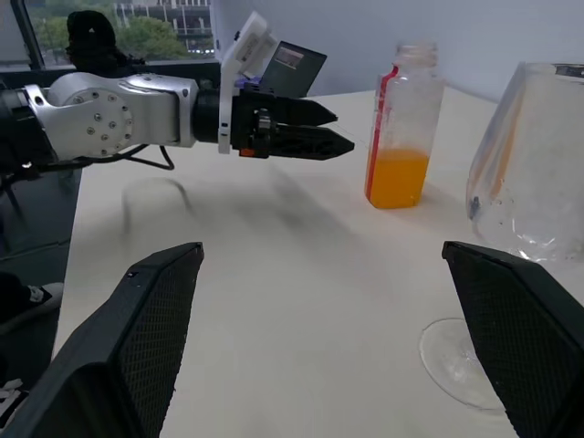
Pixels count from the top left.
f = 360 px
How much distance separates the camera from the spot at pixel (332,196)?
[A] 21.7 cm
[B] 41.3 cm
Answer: [B]
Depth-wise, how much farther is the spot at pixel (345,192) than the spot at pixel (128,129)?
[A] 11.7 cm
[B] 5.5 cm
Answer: [A]
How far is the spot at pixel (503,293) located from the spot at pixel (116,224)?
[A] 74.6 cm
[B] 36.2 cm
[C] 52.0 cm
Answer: [B]
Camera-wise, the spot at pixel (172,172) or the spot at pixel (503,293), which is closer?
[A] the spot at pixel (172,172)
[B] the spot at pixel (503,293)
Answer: [B]
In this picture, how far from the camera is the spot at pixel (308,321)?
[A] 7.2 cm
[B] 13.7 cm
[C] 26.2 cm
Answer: [C]
